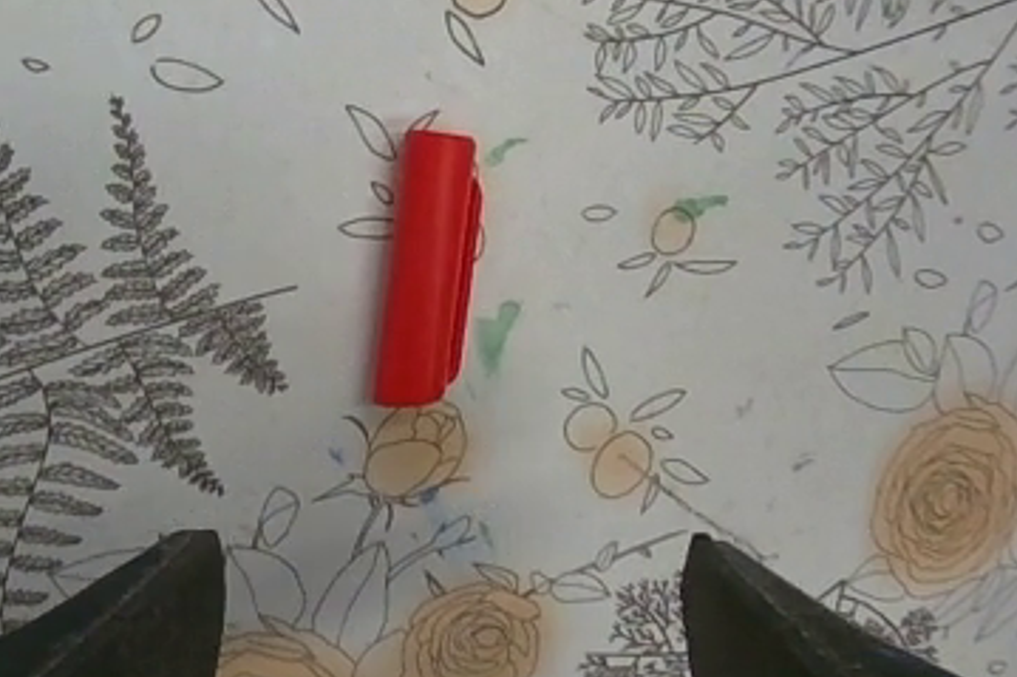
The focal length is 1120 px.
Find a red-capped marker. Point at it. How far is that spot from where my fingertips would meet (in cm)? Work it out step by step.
Where the fingertips would meet: at (452, 564), depth ≈ 14.9 cm
Red-capped marker: at (437, 191), depth ≈ 16.6 cm
Forward = object depth − fingertip depth = 16.6 − 14.9 = 1.7 cm
Right of the fingertips ≈ -0.2 cm
Down from the fingertips ≈ -5.3 cm
Distance = √(forward² + right² + down²) = √(1.7² + (-0.2)² + (-5.3)²) = 5.6 cm
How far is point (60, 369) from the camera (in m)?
0.164
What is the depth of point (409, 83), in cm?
16.9
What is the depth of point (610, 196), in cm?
18.5
